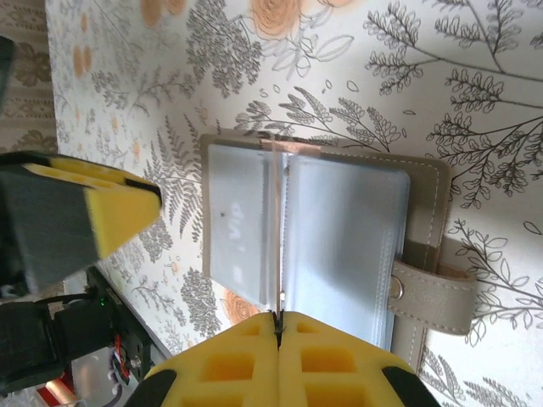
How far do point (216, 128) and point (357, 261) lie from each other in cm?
13.2

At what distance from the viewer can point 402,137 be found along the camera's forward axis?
5.25 inches

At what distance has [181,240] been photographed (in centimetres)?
28.2

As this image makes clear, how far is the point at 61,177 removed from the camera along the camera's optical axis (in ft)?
0.51

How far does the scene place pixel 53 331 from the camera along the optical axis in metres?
0.37

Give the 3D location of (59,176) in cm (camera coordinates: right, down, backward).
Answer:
(-10.2, -1.3, -15.6)

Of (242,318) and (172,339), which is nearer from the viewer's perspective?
(242,318)

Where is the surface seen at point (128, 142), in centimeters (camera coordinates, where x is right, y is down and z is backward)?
(-14.7, -6.1, -33.4)

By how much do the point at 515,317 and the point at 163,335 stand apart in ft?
1.04

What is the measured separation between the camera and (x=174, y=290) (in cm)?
30.7

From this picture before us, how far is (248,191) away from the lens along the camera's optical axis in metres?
0.19

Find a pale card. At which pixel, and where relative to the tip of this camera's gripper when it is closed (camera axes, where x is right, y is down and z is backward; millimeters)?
(233, 220), offset (-26, -25, -112)

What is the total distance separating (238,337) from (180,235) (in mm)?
219

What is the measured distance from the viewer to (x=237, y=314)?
236 mm

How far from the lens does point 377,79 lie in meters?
0.14

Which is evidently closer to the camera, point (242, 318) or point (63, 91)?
point (242, 318)

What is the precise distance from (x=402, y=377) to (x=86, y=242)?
146 millimetres

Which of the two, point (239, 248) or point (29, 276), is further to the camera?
point (239, 248)
